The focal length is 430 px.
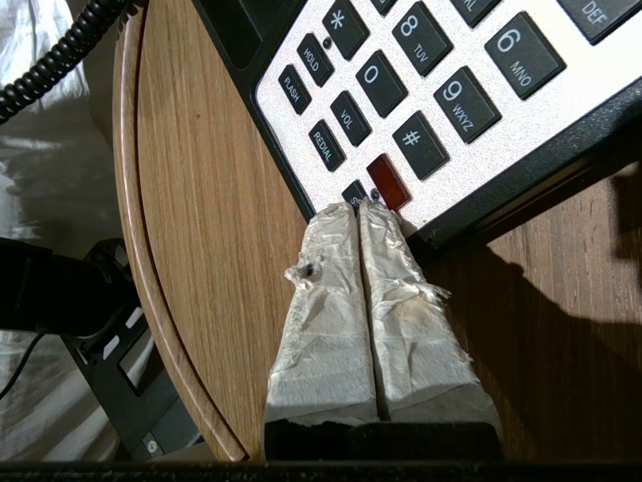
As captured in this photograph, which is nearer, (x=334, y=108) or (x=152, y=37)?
(x=334, y=108)

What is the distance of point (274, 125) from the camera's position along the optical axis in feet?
0.483

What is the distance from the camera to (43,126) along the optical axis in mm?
436

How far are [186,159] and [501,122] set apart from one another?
18.7 centimetres

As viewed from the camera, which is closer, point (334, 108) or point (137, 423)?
point (334, 108)

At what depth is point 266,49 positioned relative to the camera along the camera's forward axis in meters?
0.145

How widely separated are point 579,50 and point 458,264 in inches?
3.04

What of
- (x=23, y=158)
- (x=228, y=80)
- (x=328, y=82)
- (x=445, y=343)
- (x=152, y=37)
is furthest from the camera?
(x=23, y=158)

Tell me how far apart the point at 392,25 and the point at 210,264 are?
161 millimetres

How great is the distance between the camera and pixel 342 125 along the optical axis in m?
0.126

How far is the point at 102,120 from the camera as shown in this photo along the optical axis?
469 millimetres

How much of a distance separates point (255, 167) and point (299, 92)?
0.226ft

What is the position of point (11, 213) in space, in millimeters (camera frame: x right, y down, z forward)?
(-363, -32, 494)

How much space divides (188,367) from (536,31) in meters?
0.242

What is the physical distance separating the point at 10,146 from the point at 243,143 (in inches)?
14.34

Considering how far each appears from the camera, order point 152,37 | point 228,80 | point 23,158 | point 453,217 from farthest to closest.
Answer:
point 23,158
point 152,37
point 228,80
point 453,217

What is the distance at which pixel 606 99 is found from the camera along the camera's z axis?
8.2 centimetres

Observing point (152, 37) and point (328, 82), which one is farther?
point (152, 37)

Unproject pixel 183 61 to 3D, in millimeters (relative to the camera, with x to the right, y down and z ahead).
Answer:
(-75, -97, 231)

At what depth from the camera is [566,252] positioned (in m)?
0.122

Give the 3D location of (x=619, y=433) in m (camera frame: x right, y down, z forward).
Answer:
(0.085, 0.055, 0.121)

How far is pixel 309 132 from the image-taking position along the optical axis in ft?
0.446

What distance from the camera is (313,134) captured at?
0.442 feet
